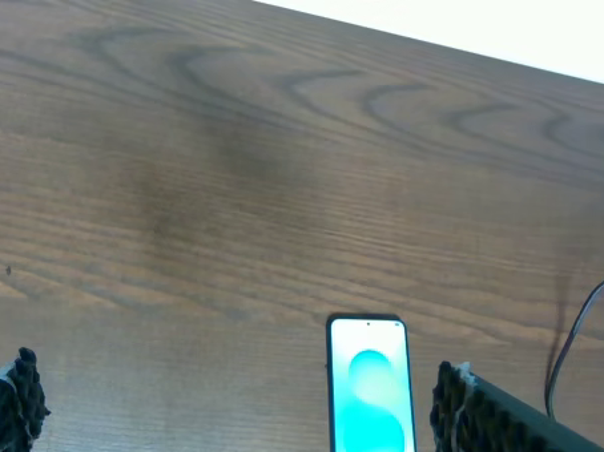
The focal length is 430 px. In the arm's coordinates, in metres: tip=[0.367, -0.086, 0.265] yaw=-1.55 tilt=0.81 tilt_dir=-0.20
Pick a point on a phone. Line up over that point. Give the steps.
Phone: pixel (370, 404)
Spot straight below the gripper: (164, 386)
Offset right in the picture ≈ 0.176 m
Offset up in the picture ≈ -0.014 m
Picture right, in the arm's axes = (cos(yaw), sin(yaw)) = (cos(-1.55), sin(-1.55)) = (0.021, -1.000)
Picture up, in the arm's axes = (-sin(yaw), cos(yaw)) = (1.000, 0.021)
Move = offset right * picture right + offset up * picture up = 0.176 * (0.021, -1.000) + (-0.014) * (1.000, 0.021) = (-0.010, -0.176) m
New position = tip + move = (0.367, -0.086) + (-0.010, -0.176) = (0.357, -0.262) m
Length of the move = sqrt((-0.010)^2 + (-0.176)^2) = 0.176 m
Lined up to begin with (within 0.02 m)? 0.176 >= 0.02, so no
